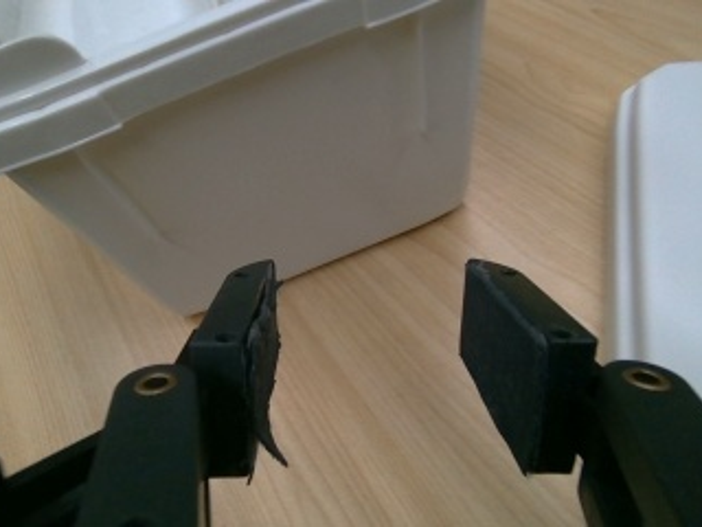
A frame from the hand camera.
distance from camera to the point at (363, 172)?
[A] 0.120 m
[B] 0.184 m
B
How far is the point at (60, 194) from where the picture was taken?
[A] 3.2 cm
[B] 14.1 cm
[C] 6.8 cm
B
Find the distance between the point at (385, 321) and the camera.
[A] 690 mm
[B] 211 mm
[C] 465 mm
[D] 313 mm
B
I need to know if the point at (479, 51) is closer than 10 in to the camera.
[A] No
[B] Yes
B
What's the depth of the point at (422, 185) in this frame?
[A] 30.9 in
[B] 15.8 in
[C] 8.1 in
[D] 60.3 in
C
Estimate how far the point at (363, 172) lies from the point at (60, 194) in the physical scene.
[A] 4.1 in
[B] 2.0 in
A
